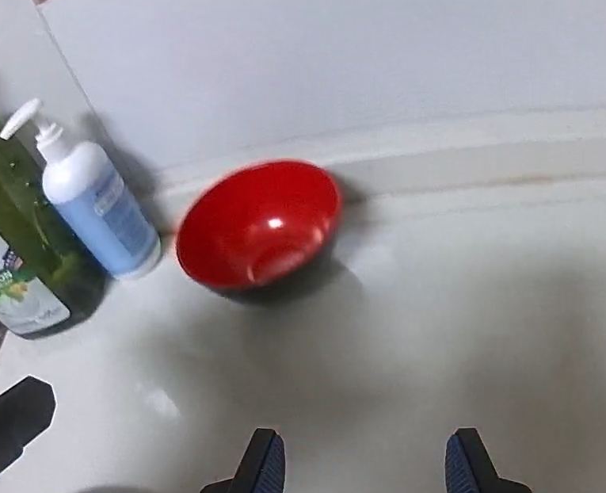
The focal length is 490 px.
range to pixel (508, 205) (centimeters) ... 35.6
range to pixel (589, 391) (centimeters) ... 24.2
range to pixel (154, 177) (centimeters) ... 41.7
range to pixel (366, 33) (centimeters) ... 30.9
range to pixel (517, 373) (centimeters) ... 26.5
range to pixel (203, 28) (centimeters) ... 31.3
